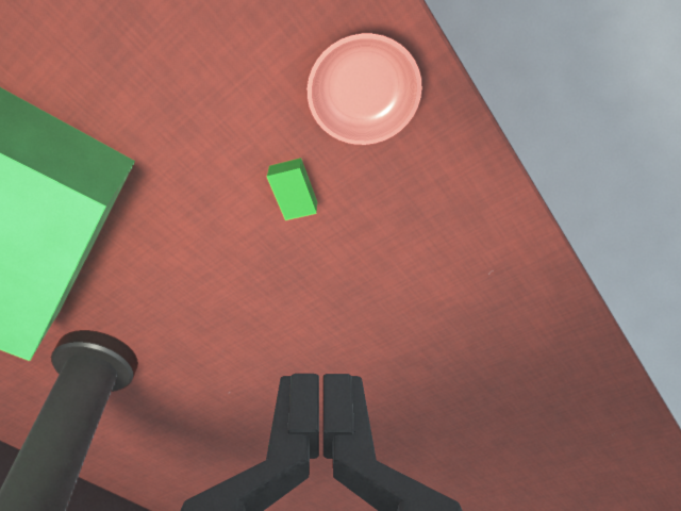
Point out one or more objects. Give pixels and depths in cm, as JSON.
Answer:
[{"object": "block", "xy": [293, 188], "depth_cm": 38.5}, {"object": "bowl", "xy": [364, 88], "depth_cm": 34.6}]

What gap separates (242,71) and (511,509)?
2.494ft

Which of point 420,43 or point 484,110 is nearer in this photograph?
point 420,43

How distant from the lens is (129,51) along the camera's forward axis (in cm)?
33.3

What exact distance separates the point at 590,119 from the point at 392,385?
32.79 inches

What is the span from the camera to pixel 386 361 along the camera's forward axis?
21.65 inches

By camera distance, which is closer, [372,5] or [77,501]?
[372,5]

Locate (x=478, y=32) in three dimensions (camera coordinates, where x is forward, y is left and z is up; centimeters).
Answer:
(98.2, -26.6, 43.3)

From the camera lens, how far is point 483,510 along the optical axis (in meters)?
0.790

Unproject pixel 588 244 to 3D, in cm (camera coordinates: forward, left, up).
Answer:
(132.5, -64.2, 2.8)

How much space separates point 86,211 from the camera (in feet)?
1.121

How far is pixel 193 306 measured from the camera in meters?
0.497

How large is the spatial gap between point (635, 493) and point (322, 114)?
0.733m

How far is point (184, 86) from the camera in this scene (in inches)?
13.73

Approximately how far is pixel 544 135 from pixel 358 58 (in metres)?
0.915

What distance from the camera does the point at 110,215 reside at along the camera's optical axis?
1.390 ft

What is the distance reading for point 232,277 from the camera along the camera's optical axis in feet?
1.542

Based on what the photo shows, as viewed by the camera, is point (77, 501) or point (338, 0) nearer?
point (338, 0)
